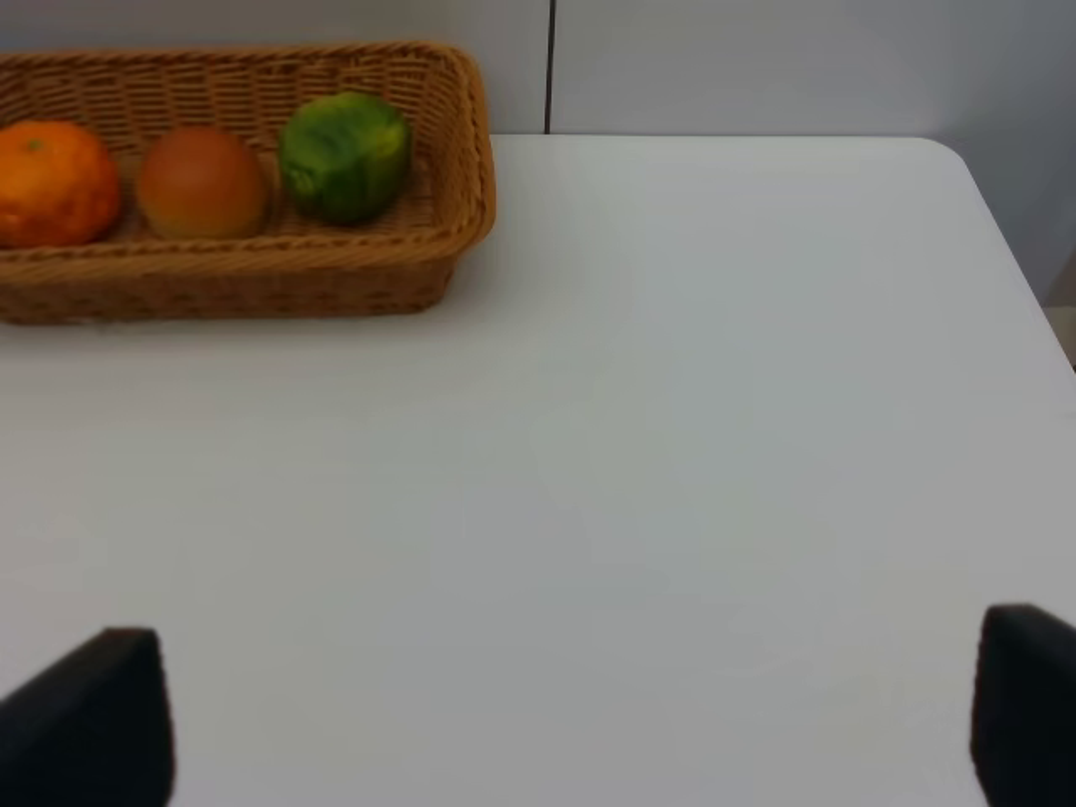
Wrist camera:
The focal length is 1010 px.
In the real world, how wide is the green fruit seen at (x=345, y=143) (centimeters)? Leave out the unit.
6.6
